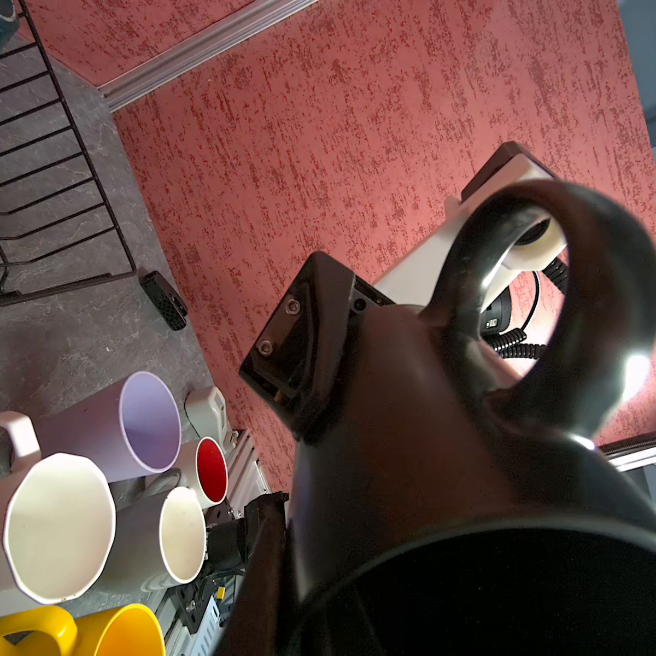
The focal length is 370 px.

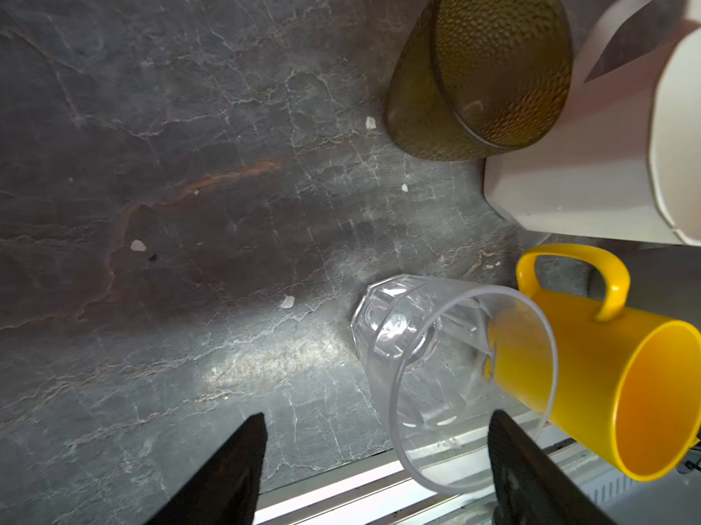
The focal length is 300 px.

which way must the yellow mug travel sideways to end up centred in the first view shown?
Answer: right
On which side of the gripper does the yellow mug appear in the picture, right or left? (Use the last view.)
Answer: right
